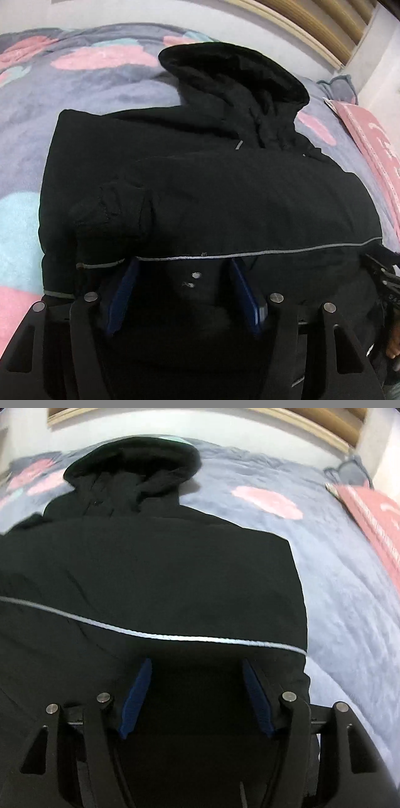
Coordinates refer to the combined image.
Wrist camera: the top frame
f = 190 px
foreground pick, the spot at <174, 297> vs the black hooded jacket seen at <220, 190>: the spot at <174, 297>
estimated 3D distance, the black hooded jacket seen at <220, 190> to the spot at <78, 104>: 216 mm
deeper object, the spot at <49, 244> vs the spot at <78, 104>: the spot at <78, 104>
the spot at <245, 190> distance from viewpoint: 130 mm
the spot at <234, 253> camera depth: 120 mm
